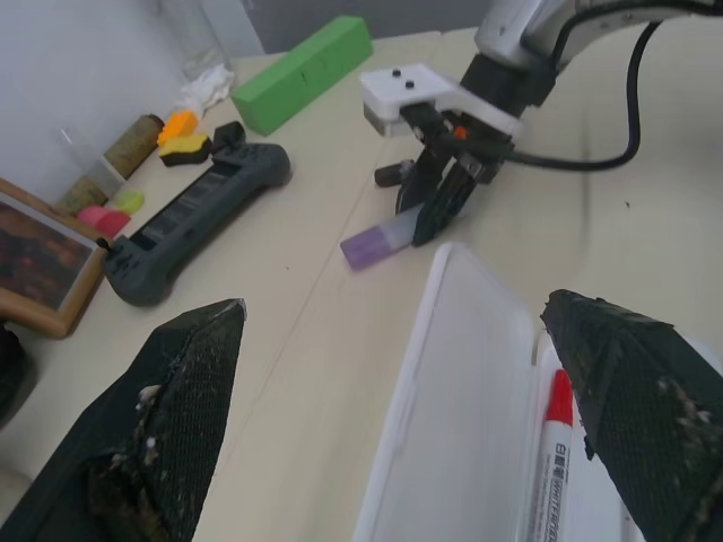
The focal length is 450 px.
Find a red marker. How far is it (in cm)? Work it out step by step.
Location: (554, 468)
Edges: (540, 455), (568, 458)
Apparent size = √((568 - 540)² + (458 - 455)²) = 28 px
Real size ≈ 1.5 cm
Depth = focal length × real size / apparent size = 450 × 1.5 / 28 = 24.1 cm
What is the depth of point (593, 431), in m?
0.082
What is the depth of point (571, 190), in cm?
37.9
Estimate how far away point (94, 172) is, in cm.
61.4
